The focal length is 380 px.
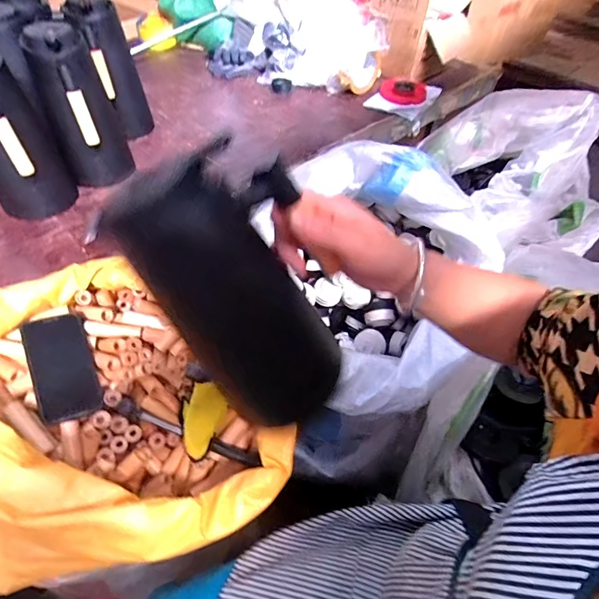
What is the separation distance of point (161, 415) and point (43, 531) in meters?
0.209

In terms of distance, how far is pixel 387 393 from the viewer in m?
0.628

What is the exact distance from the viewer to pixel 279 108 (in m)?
1.038

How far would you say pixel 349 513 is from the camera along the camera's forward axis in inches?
18.64

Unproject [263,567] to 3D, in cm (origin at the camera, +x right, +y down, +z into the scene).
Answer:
(-4.3, 32.6, 44.6)

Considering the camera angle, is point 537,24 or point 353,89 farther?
point 537,24

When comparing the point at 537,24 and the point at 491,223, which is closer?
the point at 491,223

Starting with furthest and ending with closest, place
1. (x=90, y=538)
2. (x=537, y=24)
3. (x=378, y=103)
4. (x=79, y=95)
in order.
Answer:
1. (x=537, y=24)
2. (x=378, y=103)
3. (x=79, y=95)
4. (x=90, y=538)

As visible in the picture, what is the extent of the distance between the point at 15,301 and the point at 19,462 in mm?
245

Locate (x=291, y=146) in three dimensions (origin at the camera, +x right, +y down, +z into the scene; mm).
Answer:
(-19, -367, 959)

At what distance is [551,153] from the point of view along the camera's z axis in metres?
1.135

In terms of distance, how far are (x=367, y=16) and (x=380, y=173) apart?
66.2cm

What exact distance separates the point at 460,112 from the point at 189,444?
3.555 feet

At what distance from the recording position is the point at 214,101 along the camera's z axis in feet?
3.544

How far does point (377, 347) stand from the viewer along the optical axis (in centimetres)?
84.4

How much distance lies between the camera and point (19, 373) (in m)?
0.529

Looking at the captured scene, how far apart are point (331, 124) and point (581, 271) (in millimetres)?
705

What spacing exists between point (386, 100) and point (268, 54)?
1.222 feet

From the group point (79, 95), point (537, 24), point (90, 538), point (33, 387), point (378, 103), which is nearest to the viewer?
point (90, 538)

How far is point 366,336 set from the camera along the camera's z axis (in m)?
0.848

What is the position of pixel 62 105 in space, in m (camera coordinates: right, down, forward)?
(-0.401, -0.326, 0.672)

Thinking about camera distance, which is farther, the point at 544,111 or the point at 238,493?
the point at 544,111

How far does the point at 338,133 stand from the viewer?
42.13 inches
